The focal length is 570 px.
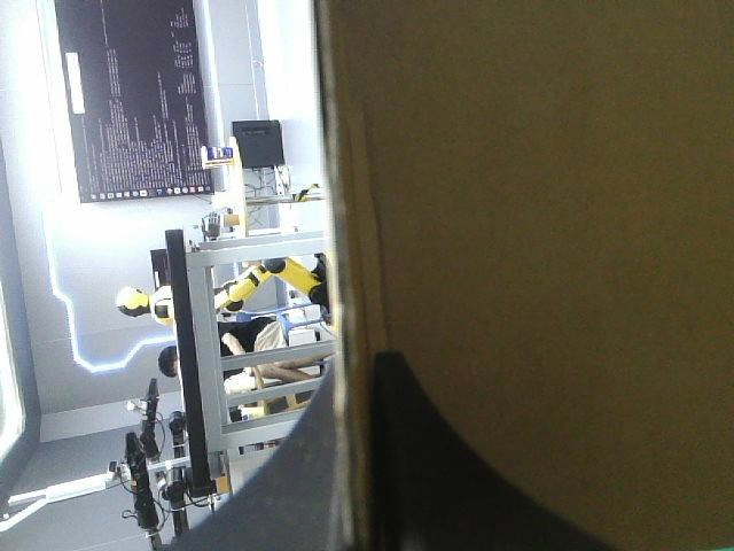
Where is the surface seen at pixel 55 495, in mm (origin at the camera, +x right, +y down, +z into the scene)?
(-998, 808, 1864)

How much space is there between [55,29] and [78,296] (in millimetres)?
2113

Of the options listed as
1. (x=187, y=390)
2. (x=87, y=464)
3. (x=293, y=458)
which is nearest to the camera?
(x=293, y=458)

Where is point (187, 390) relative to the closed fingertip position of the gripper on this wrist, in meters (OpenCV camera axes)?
(-0.465, 0.349, 1.390)

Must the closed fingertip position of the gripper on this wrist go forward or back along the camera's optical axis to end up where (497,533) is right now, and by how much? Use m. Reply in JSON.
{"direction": "back", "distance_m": 0.060}

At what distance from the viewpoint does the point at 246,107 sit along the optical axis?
187.90 inches

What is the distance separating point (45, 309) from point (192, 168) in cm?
158.7

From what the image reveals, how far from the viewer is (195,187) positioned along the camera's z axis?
4749mm

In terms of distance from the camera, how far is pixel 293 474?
0.245 feet

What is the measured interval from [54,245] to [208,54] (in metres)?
1.969

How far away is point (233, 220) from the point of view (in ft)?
11.446

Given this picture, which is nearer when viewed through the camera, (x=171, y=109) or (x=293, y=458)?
(x=293, y=458)

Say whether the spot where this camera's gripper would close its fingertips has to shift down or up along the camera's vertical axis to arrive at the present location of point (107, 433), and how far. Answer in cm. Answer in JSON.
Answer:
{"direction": "down", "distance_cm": 142.7}

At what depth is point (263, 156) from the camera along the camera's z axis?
3929 mm

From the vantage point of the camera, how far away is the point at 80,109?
4547 mm

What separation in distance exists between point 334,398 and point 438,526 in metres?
0.037

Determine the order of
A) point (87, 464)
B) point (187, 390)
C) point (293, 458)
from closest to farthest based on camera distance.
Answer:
1. point (293, 458)
2. point (187, 390)
3. point (87, 464)

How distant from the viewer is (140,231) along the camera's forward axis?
464.4cm

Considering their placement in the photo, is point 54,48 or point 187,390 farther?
point 54,48

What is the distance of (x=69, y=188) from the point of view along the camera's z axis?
4526 mm

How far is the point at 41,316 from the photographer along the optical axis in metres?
4.489

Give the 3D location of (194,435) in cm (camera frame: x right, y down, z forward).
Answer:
(-44.6, 50.0, 151.6)

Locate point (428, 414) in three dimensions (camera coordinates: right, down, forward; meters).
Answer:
(0.010, 0.027, 0.090)

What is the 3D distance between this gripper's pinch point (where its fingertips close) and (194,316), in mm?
1475

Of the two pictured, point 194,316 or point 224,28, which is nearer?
point 194,316

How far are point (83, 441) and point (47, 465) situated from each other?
29.3cm

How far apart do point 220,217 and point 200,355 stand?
206.2 cm
